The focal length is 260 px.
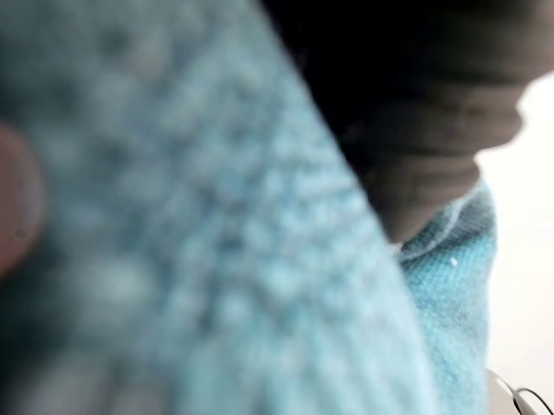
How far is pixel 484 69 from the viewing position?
1.96 inches

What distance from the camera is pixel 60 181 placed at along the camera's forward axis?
0.170ft

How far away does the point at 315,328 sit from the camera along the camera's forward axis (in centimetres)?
6.1

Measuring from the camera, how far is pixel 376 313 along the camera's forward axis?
0.181 feet

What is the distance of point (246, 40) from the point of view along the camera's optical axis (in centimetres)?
8.0

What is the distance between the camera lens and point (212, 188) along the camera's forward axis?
0.07m

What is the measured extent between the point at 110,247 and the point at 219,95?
5.0 centimetres

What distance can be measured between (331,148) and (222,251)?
0.04 m

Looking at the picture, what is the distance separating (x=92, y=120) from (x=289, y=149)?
5.1cm

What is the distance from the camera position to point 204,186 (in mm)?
70

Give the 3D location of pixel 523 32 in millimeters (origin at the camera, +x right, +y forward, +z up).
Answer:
(42, 46, 32)

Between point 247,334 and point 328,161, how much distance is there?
42 millimetres

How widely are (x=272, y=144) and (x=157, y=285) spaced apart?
2.01 inches

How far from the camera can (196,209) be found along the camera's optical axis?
0.07m

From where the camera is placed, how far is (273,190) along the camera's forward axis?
6.8cm

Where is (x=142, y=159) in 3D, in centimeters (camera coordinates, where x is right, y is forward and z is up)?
(-3.4, 6.3, 1.3)

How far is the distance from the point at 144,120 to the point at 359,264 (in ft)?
0.20

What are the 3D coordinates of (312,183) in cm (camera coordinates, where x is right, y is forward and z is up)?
(0.9, 8.4, 1.0)
